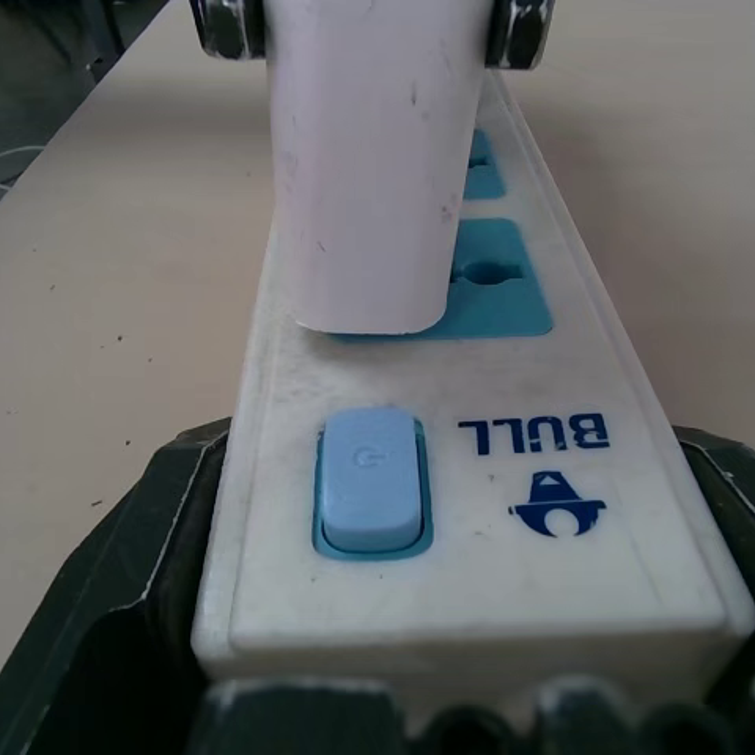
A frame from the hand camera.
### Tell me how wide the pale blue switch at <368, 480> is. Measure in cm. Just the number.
1.2

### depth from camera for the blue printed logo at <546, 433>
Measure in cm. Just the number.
7.6

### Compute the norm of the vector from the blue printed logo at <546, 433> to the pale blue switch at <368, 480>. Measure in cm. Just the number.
2.3

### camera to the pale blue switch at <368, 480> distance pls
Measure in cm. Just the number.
6.9

